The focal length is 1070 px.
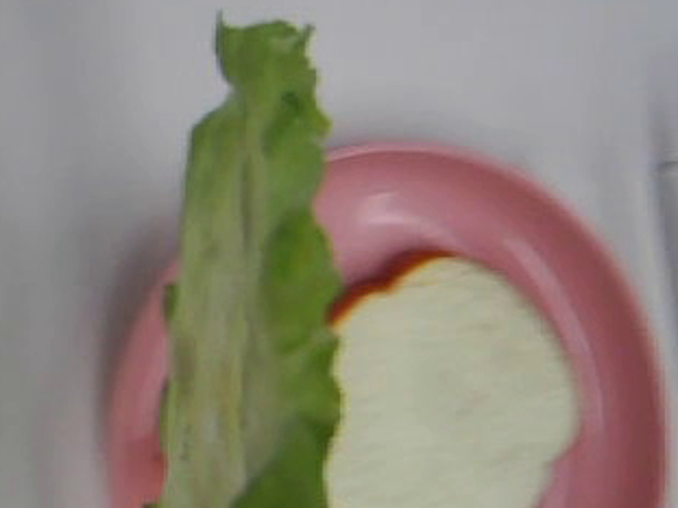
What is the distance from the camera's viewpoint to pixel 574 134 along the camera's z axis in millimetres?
434

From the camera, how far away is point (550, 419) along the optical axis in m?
0.390

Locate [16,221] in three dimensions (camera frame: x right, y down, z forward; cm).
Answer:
(-10.5, -1.1, 34.4)

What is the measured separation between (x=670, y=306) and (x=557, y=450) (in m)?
0.091

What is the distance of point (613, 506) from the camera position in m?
0.402

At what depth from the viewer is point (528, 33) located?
429 millimetres

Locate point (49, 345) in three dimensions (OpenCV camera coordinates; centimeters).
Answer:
(-9.4, 3.0, 34.3)

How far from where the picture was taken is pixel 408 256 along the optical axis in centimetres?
38.6

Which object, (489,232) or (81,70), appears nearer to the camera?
(81,70)

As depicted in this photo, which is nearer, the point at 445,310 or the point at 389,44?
the point at 445,310

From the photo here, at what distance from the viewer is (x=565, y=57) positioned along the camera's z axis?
43.5 centimetres

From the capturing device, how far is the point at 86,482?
34.3 centimetres

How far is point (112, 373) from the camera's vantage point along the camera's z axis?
351mm

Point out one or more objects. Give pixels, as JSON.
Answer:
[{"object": "lettuce", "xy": [253, 334]}]

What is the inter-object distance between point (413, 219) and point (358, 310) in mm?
49

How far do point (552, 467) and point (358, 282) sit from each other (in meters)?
0.100

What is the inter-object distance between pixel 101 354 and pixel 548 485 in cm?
17.1

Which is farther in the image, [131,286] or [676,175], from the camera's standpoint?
[676,175]
